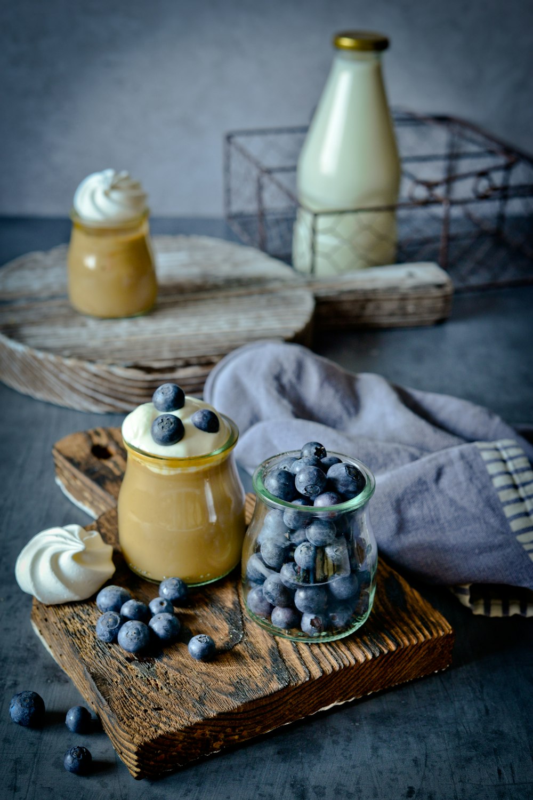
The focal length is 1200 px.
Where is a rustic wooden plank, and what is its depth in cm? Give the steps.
Pixel: (246, 658)
Edges: (35, 601), (447, 665)
Size in the image = sqrt((447 - 35)**2 + (665 - 601)**2) = 417 px
Physical size ~ 21.5 cm
Depth = focal length * physical size / size in the image = 1200 * 21.5 / 417 = 61.9 cm
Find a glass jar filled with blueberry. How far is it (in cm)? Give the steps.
Pixel: (311, 545)
Edges: (306, 640), (314, 441)
Size in the image = sqrt((314 - 306)**2 + (640 - 441)**2) = 199 px
Physical size ~ 10.1 cm
Depth = focal length * physical size / size in the image = 1200 * 10.1 / 199 = 60.9 cm
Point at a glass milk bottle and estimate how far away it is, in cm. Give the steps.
Pixel: (347, 168)
Edges: (338, 271), (362, 31)
Size in the image = sqrt((362 - 338)**2 + (271 - 31)**2) = 241 px
Physical size ~ 21.9 cm
Depth = focal length * physical size / size in the image = 1200 * 21.9 / 241 = 109.0 cm
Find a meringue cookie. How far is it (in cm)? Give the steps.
Pixel: (64, 565)
Edges: (15, 576), (112, 553)
Size in the image = sqrt((112 - 15)**2 + (576 - 553)**2) = 100 px
Physical size ~ 5.4 cm
Depth = focal length * physical size / size in the image = 1200 * 5.4 / 100 = 64.8 cm
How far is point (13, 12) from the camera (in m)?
1.278
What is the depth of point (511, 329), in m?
1.091
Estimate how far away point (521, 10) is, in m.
1.346
